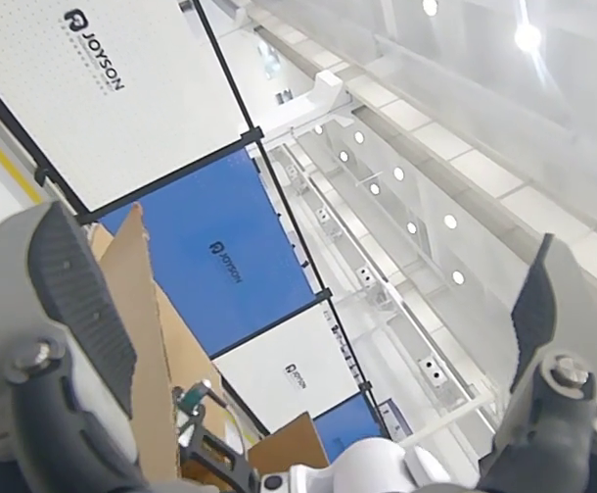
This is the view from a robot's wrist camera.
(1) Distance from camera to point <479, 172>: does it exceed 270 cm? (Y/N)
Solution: Y
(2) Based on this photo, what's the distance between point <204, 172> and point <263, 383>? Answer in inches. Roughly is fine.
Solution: 80 in
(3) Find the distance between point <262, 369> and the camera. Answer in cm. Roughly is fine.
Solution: 384 cm
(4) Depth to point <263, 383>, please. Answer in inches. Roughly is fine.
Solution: 155 in
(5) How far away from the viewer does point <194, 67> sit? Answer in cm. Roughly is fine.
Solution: 235 cm
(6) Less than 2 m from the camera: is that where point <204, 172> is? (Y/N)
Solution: N
